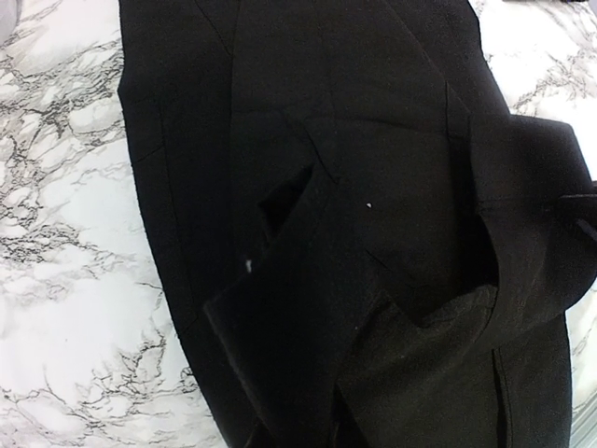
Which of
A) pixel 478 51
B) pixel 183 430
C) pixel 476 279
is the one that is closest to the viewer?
pixel 183 430

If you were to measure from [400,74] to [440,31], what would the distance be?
6.7cm

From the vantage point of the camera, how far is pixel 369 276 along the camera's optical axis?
0.541ft

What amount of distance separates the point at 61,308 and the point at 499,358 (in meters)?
0.278

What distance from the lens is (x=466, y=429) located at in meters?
0.161

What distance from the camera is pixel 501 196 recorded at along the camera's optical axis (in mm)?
174

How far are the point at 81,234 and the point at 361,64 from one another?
19.7 cm

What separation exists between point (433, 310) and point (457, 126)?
119 mm

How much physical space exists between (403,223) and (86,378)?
0.209 metres

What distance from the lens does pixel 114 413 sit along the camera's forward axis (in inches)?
5.62

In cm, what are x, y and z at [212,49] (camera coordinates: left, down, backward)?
(5.7, -11.1, -16.6)

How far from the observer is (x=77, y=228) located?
0.496 ft

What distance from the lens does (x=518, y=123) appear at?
7.25 inches

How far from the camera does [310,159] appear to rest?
6.55 inches

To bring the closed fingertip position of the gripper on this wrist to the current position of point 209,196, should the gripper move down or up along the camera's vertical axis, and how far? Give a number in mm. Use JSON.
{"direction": "up", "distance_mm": 71}

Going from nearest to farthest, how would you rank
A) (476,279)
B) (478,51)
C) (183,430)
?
(183,430) < (476,279) < (478,51)

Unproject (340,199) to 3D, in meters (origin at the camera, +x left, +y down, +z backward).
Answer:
(-0.020, -0.017, -0.168)

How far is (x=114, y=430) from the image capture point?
0.463 ft

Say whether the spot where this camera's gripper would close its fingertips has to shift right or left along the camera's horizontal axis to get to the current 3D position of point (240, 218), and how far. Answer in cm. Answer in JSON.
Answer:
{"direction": "left", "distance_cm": 3.4}

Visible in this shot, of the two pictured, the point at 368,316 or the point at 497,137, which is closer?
the point at 368,316

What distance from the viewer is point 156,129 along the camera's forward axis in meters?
0.162

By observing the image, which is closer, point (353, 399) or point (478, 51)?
point (353, 399)

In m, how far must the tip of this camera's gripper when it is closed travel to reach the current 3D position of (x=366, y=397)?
0.075

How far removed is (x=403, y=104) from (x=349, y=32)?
5.9cm

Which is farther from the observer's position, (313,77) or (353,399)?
(313,77)

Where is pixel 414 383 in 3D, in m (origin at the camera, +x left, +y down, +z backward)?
(-0.061, 0.085, -0.153)

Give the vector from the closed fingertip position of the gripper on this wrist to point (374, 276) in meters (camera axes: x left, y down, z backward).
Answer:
(-0.037, -0.028, -0.073)
